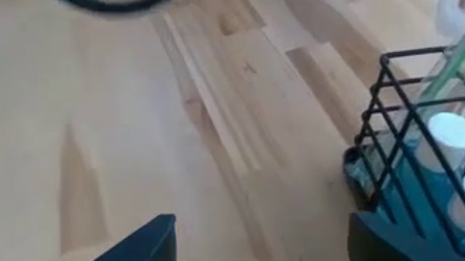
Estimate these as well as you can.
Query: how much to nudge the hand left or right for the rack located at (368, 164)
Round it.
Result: Taken left-right from the claw, the rack located at (368, 164) is located 3 inches right.
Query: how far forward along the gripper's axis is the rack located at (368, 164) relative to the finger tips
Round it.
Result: Looking down the gripper's axis, the fingertips are behind the rack located at (368, 164) by 7 inches.
